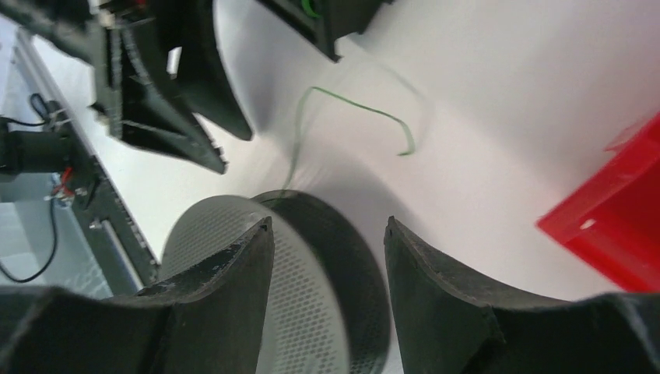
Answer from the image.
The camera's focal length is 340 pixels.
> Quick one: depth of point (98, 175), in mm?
Approximately 486 millimetres.
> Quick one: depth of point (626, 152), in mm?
Approximately 120 millimetres.
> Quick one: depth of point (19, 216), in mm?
Approximately 679 millimetres.
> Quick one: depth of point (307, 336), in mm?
Approximately 210 millimetres.
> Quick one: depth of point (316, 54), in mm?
Approximately 275 millimetres.
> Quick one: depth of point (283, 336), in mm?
Approximately 221 millimetres.
